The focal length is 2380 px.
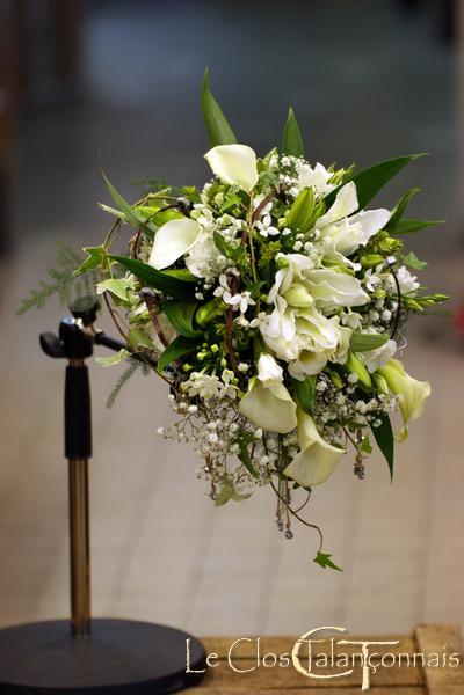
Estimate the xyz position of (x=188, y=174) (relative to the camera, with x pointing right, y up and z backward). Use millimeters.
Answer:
(-285, 1138, -15615)

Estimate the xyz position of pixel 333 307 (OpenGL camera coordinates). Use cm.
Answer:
(15, 6, -357)

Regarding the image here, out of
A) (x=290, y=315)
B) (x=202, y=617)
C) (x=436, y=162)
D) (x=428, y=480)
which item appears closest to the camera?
(x=290, y=315)

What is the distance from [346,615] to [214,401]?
133 inches

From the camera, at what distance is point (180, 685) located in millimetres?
4067

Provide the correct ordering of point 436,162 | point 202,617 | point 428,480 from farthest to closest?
1. point 436,162
2. point 428,480
3. point 202,617

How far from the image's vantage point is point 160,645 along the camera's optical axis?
4.26 meters

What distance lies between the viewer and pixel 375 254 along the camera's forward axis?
373cm

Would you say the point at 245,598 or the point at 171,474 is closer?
the point at 245,598

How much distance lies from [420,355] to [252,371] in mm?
6883

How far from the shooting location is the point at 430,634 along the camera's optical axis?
14.0 ft

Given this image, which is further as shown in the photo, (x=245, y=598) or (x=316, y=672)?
(x=245, y=598)

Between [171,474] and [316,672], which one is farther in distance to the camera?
[171,474]

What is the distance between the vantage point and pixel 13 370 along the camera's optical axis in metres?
10.2

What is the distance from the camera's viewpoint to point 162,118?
1863cm

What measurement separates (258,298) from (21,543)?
4261 mm

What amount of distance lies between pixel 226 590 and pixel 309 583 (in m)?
0.26

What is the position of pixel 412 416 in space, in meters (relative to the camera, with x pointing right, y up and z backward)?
(0.29, -0.11, -3.83)

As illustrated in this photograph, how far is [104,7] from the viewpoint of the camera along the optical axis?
90.5 feet

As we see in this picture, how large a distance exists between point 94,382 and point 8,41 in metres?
7.26

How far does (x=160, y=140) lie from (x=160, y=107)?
6.28ft

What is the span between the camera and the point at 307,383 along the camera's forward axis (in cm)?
356

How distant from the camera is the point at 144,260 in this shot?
3.84 m
